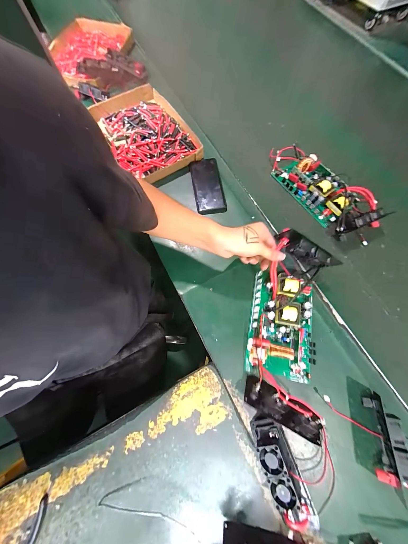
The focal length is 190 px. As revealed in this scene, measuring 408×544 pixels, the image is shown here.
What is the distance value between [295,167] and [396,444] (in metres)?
0.596

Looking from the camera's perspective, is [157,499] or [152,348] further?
[152,348]

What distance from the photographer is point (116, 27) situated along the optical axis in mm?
699

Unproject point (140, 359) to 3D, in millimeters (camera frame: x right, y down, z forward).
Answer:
(-159, 221, 478)

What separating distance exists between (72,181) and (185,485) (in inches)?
18.71

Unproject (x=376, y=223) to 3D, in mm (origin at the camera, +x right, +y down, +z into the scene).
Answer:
(434, -122, 478)

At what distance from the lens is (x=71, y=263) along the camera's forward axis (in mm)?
154

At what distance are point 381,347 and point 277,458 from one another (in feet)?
1.008

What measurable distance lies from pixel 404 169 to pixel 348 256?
349 mm

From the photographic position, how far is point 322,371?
0.381m

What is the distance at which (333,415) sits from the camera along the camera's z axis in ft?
1.158

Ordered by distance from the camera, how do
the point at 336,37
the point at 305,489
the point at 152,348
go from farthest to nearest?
the point at 336,37, the point at 152,348, the point at 305,489

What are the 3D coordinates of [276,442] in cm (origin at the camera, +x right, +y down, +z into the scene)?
(12.0, 28.3, 31.4)

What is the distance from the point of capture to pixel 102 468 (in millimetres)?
333

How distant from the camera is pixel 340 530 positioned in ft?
1.009

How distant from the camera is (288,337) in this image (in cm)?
38.9

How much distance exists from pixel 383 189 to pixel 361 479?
736 mm

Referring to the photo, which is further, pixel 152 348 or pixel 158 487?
pixel 152 348

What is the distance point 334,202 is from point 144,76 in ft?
2.419

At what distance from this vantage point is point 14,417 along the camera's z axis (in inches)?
18.63

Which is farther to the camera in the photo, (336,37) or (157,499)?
(336,37)

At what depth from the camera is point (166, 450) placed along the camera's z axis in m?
0.338

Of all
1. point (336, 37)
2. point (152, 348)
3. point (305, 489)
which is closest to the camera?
point (305, 489)
